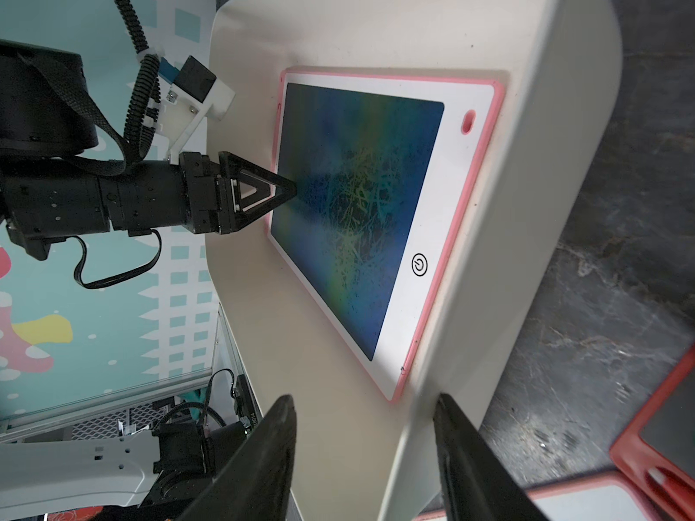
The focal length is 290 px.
(1) Please compute the straight-line distance between the spot at <130, 303> and the spot at <648, 408>.
A) 75.1 centimetres
B) 154.6 centimetres
Solution: A
(2) Report the point-to-point distance between the spot at <579, 270> and the spot at <669, 192>.
A) 0.5 centimetres
B) 1.0 centimetres
C) 3.6 centimetres
D) 1.9 centimetres
Solution: C
(3) Is the spot at <59, 145> or is the spot at <669, 192> the farther one from the camera?
A) the spot at <669, 192>
B) the spot at <59, 145>
Solution: B
(4) camera to the spot at <528, 380> distance pls
A) 13.1 centimetres
B) 8.8 centimetres
C) 6.0 centimetres
D) 4.0 centimetres
Solution: A
(5) Hey, which is nearer the camera, the spot at <579, 270> or the spot at <130, 303>?
A) the spot at <130, 303>
B) the spot at <579, 270>
Solution: B
